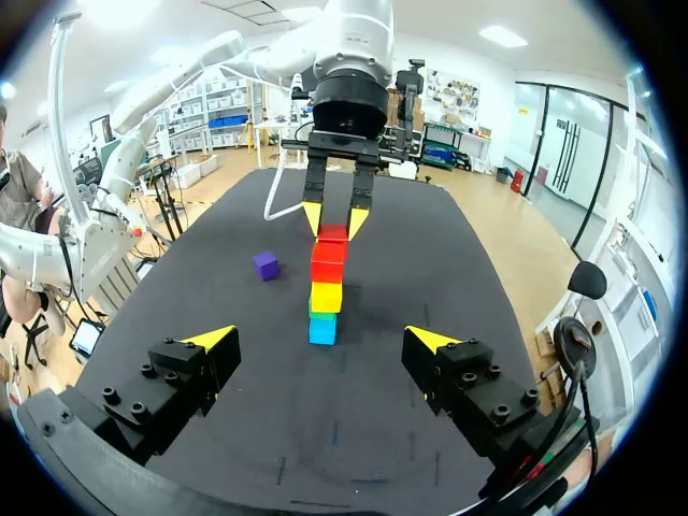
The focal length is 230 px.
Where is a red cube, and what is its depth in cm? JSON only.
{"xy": [328, 257], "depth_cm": 21.8}
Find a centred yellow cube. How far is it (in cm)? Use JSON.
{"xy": [326, 295], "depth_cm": 22.6}
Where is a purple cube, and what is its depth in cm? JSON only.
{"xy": [266, 263], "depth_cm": 33.4}
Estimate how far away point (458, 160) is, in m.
3.453
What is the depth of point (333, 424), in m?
0.186
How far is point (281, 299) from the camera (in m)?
0.319
